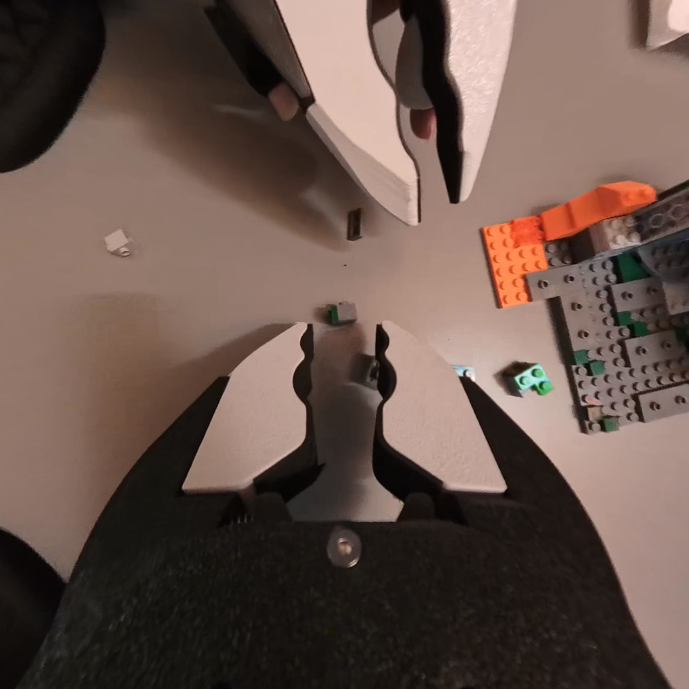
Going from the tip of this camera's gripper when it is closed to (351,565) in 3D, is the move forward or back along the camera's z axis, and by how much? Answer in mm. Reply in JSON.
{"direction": "back", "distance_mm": 96}

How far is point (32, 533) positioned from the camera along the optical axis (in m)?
0.144

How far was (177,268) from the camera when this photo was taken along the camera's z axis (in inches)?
6.14

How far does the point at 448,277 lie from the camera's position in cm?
16.7

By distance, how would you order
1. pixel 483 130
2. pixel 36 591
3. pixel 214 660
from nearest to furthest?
pixel 214 660 < pixel 483 130 < pixel 36 591

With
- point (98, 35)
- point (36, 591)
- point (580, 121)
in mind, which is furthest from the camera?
point (580, 121)

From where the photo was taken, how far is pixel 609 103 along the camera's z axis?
7.08 inches

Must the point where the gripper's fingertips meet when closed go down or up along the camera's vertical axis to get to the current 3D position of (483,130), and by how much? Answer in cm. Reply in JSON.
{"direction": "up", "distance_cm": 6.6}

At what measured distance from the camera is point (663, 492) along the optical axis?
0.169 m

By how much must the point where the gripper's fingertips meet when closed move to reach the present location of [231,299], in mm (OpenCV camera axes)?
(-61, -16, 13)

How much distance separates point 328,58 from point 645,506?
265 mm

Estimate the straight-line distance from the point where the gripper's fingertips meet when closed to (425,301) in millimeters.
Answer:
53

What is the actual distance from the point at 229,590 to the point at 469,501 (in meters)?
0.047

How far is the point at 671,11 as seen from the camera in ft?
0.552

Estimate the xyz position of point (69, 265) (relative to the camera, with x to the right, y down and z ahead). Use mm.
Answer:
(-144, -42, 152)

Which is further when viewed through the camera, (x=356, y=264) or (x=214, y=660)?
(x=356, y=264)

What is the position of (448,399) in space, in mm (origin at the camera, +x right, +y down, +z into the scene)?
(30, 16, 85)

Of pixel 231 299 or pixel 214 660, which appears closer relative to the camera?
pixel 214 660

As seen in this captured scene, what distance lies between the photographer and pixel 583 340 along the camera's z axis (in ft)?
0.535

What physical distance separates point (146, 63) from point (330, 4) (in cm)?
14.9

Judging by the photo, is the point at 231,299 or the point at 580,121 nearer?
the point at 231,299

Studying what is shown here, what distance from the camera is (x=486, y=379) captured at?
165mm

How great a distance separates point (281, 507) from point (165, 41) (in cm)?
24.3

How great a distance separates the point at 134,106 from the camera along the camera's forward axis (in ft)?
0.521

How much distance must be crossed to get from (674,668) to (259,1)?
356 mm

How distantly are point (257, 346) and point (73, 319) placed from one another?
95 millimetres

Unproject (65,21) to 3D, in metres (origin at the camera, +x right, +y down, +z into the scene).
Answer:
(-0.139, -0.161, 0.144)
